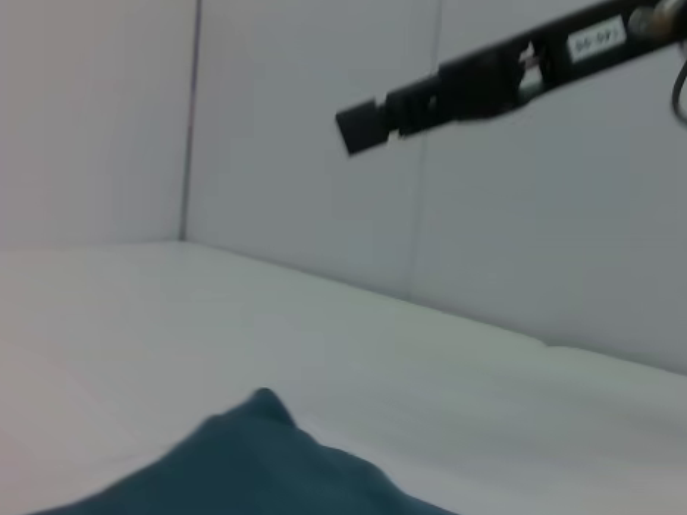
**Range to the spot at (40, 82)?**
106.7 cm

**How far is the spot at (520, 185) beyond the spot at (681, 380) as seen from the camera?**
13.1 cm

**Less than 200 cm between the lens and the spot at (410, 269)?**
yep

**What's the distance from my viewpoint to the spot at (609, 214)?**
84.9 cm

